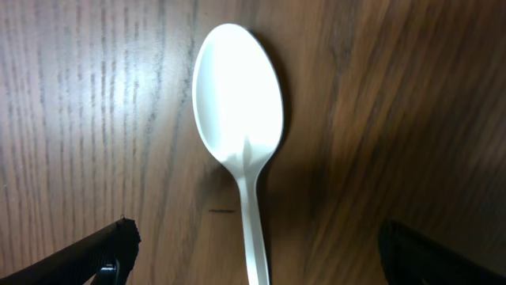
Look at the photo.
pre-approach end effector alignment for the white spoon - left by 0.007 m / up by 0.036 m
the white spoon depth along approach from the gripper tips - 0.042 m
